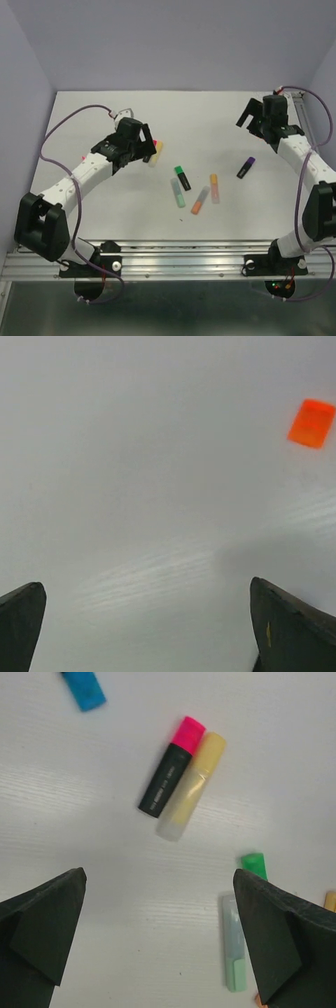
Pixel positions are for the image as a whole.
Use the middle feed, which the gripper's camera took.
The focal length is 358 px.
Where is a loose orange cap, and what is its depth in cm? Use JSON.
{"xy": [312, 423], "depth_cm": 26.5}
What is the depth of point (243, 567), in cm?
29.2
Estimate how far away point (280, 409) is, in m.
0.281
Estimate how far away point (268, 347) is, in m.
0.284
